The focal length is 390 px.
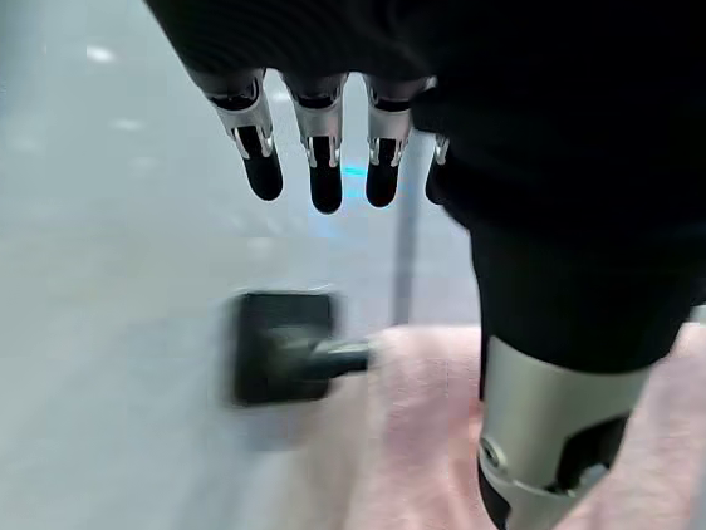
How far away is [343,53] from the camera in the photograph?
0.078 m

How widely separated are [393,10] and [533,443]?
0.285ft

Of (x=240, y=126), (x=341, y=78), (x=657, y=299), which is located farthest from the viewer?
(x=240, y=126)

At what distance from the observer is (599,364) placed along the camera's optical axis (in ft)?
0.222

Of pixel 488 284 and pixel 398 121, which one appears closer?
pixel 488 284

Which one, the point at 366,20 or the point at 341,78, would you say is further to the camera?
the point at 341,78

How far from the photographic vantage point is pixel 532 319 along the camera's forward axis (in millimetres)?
70

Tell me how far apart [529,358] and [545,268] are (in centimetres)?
2.1

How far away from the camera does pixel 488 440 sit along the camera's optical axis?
0.296ft

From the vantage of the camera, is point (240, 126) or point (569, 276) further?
point (240, 126)

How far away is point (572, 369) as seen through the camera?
0.070 m

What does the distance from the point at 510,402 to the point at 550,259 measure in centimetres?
3.6

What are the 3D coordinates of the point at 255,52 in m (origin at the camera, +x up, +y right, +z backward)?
(0.043, -0.020, -0.083)

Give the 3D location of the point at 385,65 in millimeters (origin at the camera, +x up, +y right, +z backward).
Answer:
(40, 6, -80)

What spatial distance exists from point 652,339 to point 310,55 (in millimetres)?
83

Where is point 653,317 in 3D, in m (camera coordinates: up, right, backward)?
(-0.009, 0.049, -0.062)

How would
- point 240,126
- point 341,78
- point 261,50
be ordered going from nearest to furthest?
point 261,50, point 341,78, point 240,126

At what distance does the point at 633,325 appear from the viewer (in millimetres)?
63

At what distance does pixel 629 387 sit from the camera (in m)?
0.070

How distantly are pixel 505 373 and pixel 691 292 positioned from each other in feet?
0.116

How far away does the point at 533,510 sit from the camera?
0.297 feet

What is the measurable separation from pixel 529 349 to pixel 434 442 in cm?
14.8

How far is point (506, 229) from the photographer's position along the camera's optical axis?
0.064 metres
